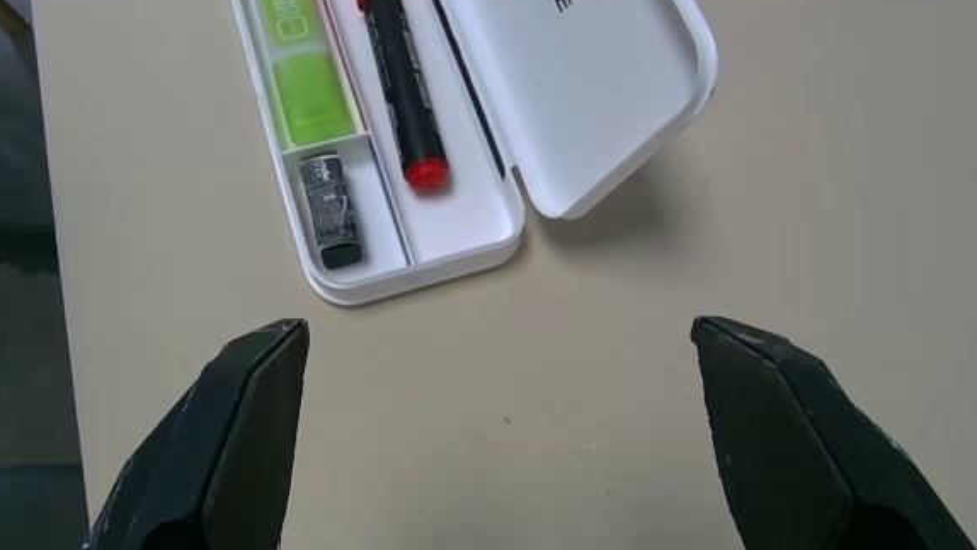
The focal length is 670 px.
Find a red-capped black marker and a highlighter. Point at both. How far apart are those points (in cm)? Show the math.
Red-capped black marker: at (422, 159), depth: about 25.3 cm
Highlighter: at (314, 108), depth: about 26.5 cm
Difference in the image plane: about 4.9 cm
Depth difference = 26.5 - 25.3 = 1.2 cm
Total distance = sqrt(difference in the image plane^2 + depth difference^2) = sqrt(4.9^2 + 1.2^2) = 5.0 cm
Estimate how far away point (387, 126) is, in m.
0.27
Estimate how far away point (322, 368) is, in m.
0.23
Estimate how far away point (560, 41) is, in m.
0.24
